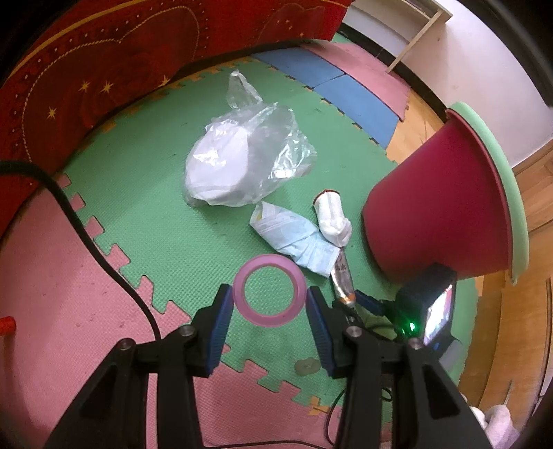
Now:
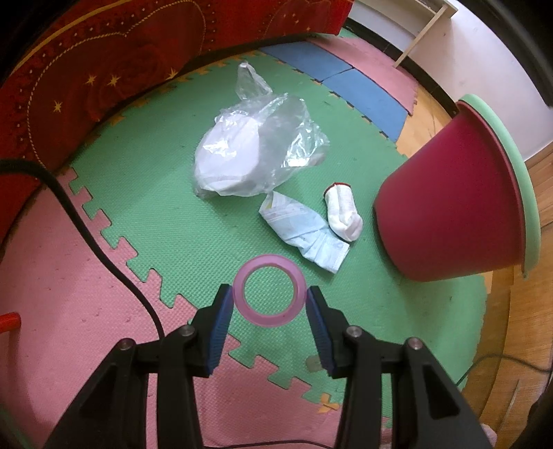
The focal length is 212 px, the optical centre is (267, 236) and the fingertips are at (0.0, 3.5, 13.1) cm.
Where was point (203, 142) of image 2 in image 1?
[193, 151]
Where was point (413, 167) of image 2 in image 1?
[402, 175]
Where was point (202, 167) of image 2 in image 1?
[193, 176]
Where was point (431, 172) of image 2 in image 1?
[419, 179]
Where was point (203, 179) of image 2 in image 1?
[193, 188]
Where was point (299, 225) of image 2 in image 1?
[290, 233]
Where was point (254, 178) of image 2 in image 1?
[242, 188]
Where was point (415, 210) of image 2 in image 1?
[403, 217]
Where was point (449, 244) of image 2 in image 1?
[437, 250]
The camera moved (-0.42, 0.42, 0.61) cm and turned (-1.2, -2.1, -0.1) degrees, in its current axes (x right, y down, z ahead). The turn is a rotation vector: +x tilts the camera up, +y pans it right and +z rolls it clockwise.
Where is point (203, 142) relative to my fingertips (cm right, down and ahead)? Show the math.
Match in image 1: (193, 151)
Lens distortion: too large to triangulate
Estimated depth: about 23.6 cm
Right of the camera: about -8.0 cm
Down from the camera: about -11.6 cm
From the fingertips = (right, down, depth) - fingertips = (-8.0, -11.6, 23.6) - (0.0, 3.5, 13.1) = (-8.0, -15.1, 10.5) cm
Would closing now pinch that exact spot? no
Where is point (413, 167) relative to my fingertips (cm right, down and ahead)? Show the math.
Match in image 1: (402, 175)
Lens distortion: too large to triangulate
Estimated depth: about 23.6 cm
Right of the camera: about 20.6 cm
Down from the camera: about -9.7 cm
From the fingertips = (right, down, depth) - fingertips = (20.6, -9.7, 23.6) - (0.0, 3.5, 13.1) = (20.6, -13.2, 10.5) cm
Would closing now pinch that exact spot? no
